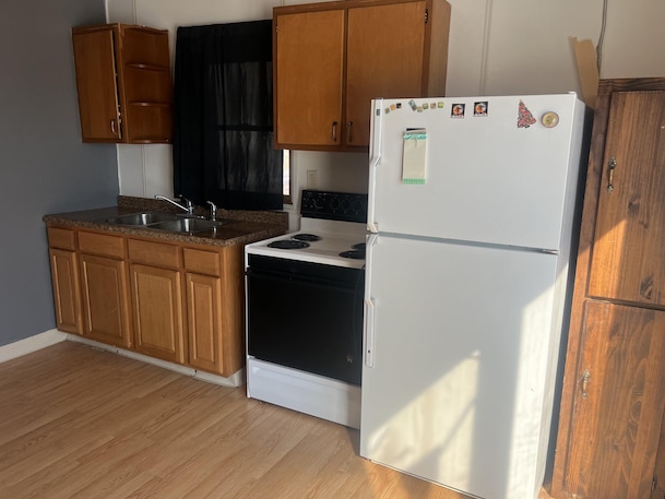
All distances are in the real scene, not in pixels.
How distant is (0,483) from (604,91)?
285cm

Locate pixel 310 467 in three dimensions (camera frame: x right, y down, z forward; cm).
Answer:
(-10, 98, 235)

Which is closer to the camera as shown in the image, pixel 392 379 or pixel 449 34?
pixel 392 379

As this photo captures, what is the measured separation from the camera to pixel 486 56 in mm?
2564

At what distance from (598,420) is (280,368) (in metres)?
1.51

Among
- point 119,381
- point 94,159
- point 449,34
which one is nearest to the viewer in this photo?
point 449,34

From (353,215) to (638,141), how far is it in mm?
1493

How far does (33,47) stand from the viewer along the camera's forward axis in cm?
331

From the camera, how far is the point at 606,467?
206 centimetres

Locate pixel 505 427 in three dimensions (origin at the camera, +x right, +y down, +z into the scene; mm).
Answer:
(668, 689, 2022)

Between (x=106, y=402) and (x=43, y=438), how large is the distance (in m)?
0.39

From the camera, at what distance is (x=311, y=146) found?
9.02 feet

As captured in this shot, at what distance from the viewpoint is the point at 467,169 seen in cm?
191

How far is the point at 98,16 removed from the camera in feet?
12.0

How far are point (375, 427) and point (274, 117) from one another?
1.65 metres

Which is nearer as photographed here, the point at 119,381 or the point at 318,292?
the point at 318,292

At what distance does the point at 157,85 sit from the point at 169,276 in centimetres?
135

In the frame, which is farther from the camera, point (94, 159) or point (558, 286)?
point (94, 159)

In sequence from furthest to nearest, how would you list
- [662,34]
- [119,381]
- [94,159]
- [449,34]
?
[94,159]
[119,381]
[449,34]
[662,34]

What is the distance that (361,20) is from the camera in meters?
2.50

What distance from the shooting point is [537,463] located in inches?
79.6

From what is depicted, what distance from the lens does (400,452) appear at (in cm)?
229

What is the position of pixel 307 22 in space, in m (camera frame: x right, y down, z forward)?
(-0.13, -1.13, 2.63)
